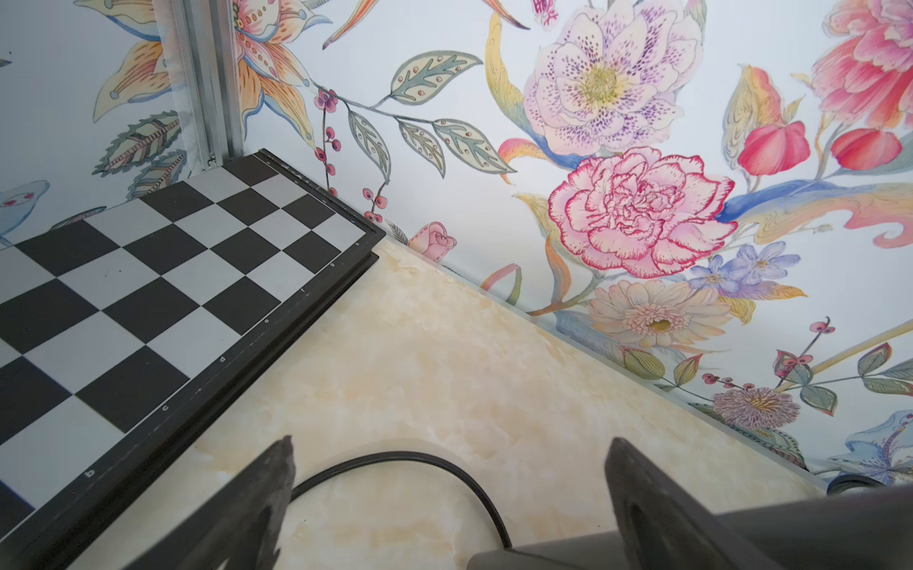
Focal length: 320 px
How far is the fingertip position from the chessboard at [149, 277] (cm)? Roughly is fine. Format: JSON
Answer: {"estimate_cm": 25}
